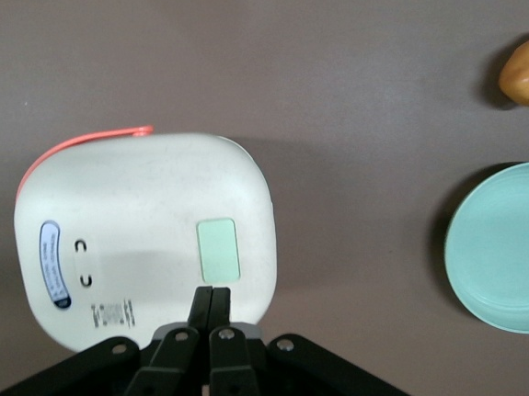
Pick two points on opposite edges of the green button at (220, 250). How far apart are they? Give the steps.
Real size ≈ 2.6 cm
Edges: (199, 253), (237, 249)
Size in pixels = √((237 − 199)² + (253 − 249)²) = 38 px
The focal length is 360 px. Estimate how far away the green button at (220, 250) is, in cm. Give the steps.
Distance = focal length × real size ÷ size in pixels = 360 × 2.6 ÷ 38 = 24.6 cm
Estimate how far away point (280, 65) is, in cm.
40.0
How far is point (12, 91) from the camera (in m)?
0.414
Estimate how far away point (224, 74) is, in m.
0.403
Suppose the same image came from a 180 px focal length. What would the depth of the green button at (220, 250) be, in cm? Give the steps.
Distance = focal length × real size ÷ size in pixels = 180 × 2.6 ÷ 38 = 12.3 cm
